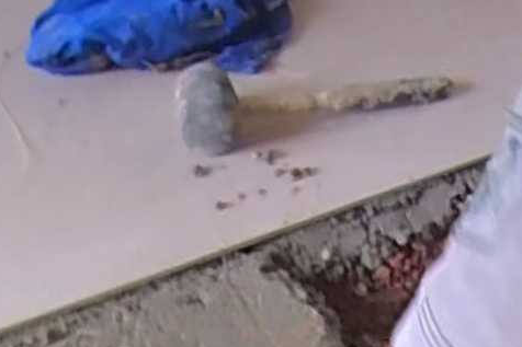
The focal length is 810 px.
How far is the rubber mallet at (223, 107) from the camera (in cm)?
83.5
